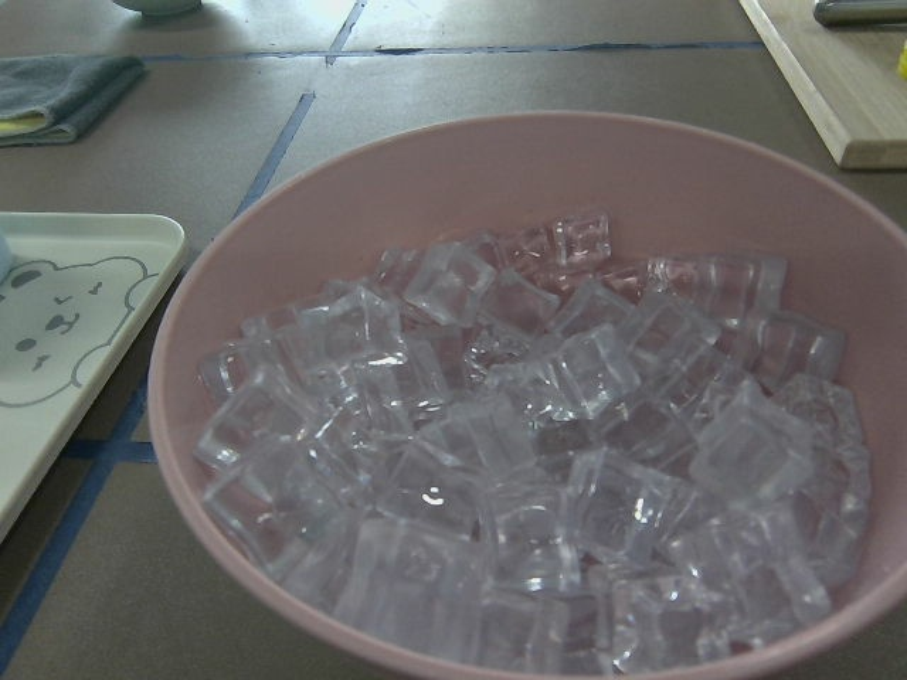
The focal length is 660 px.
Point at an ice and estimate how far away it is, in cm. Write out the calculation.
Position in the image: (411, 595)
Endpoints: (352, 568), (479, 607)
Apparent span = sqrt((479 - 352)**2 + (607 - 568)**2) = 133 px
Actual span ~ 2.9 cm
Distance from the camera = focal length * actual span / apparent span = 660 * 2.9 / 133 = 14.4 cm
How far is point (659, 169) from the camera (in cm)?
24.0
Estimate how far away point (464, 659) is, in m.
0.130
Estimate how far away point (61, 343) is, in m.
0.313
